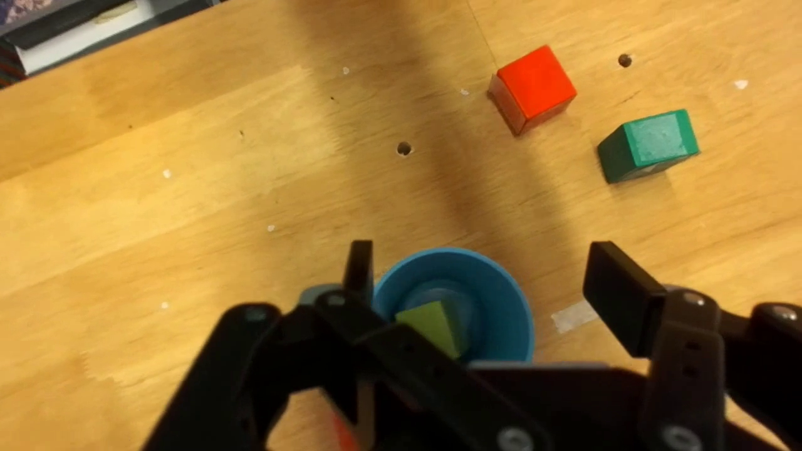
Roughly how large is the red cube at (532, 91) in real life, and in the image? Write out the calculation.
Real size ≈ 4.1 cm
Endpoints: (514, 61), (548, 118)
Size in pixels = √((548 - 514)² + (118 - 61)²) = 66 px
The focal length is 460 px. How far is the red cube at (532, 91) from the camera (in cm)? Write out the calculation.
Distance = focal length · real size / size in pixels = 460 · 4.1 / 66 = 28.6 cm
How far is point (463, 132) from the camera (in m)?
0.309
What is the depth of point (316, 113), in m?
0.316
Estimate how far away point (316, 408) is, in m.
0.287
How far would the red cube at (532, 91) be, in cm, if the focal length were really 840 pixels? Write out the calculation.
Distance = focal length · real size / size in pixels = 840 · 4.1 / 66 = 52.2 cm
